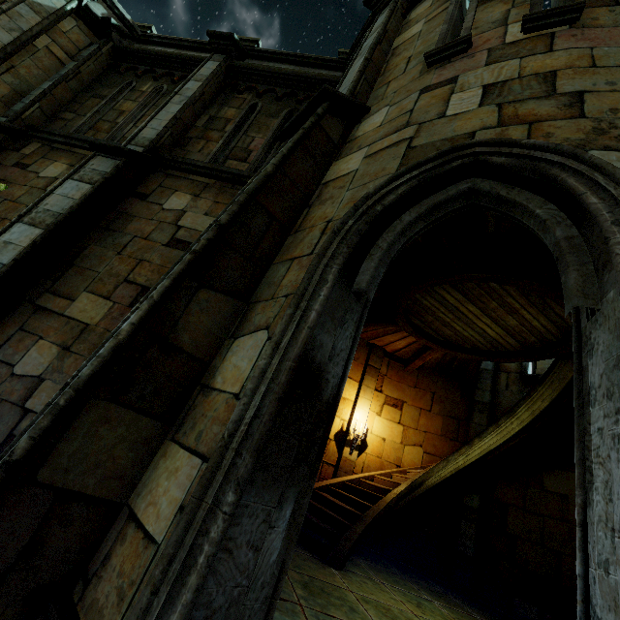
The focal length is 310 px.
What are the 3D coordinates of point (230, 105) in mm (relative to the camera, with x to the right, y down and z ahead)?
(-1966, -5040, 7625)

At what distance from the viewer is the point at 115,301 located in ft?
15.6

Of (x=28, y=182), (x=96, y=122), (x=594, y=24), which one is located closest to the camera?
(x=594, y=24)

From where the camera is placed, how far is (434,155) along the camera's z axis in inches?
99.7

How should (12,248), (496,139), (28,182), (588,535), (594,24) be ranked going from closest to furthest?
(588,535), (496,139), (594,24), (12,248), (28,182)

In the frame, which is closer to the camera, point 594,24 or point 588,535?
point 588,535

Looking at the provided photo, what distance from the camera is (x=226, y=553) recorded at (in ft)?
5.12

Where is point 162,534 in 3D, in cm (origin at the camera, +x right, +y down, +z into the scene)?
(-83, 126, 174)

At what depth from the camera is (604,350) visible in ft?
5.25

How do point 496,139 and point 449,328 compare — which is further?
point 449,328

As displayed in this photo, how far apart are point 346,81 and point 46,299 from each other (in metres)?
5.82

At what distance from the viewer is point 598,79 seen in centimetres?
257

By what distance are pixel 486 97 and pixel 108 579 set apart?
4.65m

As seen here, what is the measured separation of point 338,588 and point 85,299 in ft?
19.2

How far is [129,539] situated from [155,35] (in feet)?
39.8

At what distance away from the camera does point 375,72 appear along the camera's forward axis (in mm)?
4832

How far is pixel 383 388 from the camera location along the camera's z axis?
10312 mm

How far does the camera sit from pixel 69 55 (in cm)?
804

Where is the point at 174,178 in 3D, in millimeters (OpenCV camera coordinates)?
(-2781, -2701, 6379)

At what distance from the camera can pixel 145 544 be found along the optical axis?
1.76 metres

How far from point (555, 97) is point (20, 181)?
8900 millimetres

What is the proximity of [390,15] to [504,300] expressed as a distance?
5.53 m

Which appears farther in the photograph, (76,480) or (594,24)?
(594,24)
